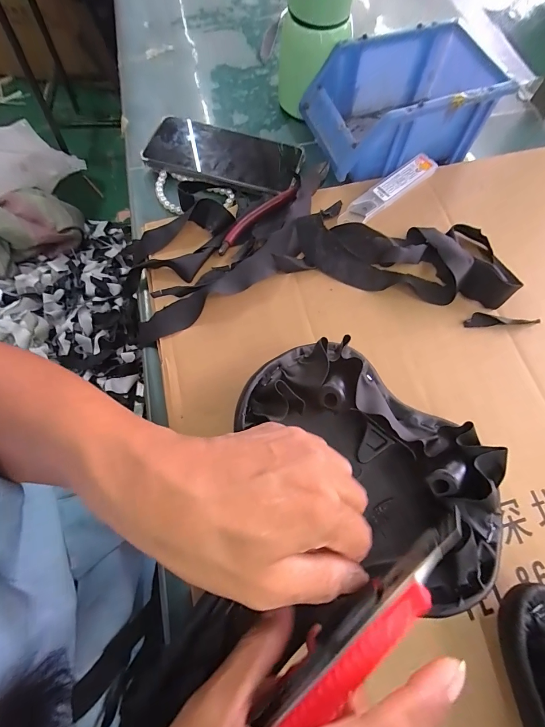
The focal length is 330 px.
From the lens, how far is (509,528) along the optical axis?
0.232 m

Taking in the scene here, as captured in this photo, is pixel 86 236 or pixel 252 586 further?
pixel 86 236

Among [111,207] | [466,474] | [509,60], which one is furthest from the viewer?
[111,207]

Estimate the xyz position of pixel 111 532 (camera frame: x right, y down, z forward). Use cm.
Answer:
(-16.4, 17.3, 34.8)

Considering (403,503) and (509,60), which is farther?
(509,60)

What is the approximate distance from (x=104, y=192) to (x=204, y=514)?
1.746 m

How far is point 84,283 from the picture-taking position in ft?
3.519

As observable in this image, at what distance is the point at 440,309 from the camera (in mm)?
288

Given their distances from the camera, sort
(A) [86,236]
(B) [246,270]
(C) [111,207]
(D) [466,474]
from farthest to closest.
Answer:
(C) [111,207], (A) [86,236], (B) [246,270], (D) [466,474]

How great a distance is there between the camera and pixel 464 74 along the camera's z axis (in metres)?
0.377

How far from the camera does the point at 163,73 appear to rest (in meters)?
0.442

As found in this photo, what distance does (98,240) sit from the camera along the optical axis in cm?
127.4

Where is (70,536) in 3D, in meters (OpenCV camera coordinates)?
(-0.188, 0.162, 0.321)

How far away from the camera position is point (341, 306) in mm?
290

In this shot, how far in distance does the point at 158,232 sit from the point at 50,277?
3.288ft

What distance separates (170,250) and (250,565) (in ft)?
0.909

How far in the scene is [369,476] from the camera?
21.4 cm

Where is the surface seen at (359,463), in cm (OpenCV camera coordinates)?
(5.9, 6.6, 21.7)

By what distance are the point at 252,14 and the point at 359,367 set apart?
2.031 ft

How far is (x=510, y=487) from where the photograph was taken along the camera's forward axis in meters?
0.239

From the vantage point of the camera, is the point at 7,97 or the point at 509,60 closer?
the point at 509,60

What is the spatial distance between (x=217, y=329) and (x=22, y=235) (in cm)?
107.5

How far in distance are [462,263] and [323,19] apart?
28.0cm
